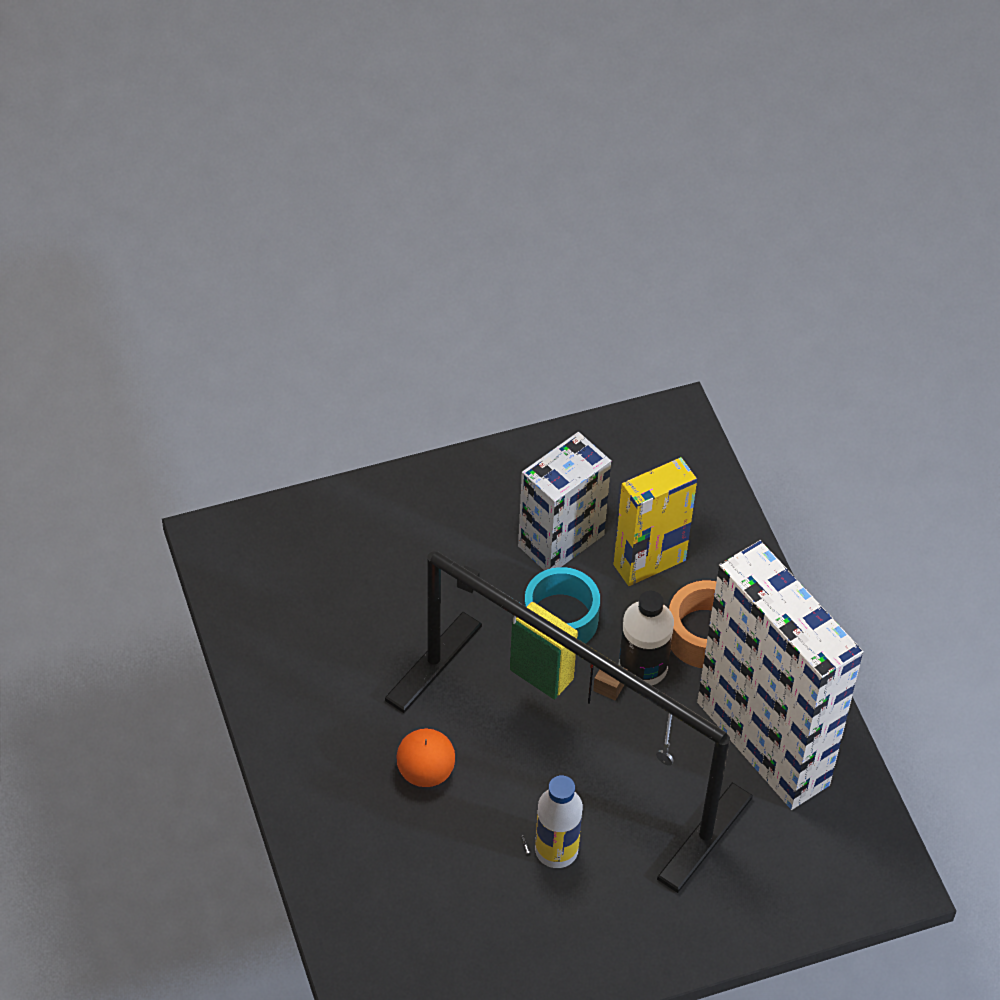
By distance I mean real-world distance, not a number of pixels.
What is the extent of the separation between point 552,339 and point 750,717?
4.887 ft

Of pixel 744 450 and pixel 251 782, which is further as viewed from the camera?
pixel 744 450

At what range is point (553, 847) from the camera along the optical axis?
3.072 m

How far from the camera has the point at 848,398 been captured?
14.599ft

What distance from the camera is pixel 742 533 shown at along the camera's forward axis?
134.01 inches

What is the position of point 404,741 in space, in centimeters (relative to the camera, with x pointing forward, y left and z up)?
(314.7, 11.5, -29.0)

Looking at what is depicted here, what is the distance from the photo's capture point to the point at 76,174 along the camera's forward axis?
15.451 ft

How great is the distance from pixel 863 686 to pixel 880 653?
0.070m

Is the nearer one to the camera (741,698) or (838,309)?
(741,698)

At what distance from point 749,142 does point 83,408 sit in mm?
1318

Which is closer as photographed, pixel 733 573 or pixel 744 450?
pixel 733 573

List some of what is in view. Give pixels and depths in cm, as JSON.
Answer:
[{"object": "box", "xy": [777, 674], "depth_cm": 301.5}]

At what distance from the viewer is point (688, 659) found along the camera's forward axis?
3.276m

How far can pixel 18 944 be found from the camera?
12.536ft

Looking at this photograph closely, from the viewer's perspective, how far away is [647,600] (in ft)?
10.382

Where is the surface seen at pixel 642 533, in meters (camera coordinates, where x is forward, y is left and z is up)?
(3.265, -0.177, -0.042)

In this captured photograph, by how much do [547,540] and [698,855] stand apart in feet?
1.485

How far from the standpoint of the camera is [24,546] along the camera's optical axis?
4233 millimetres
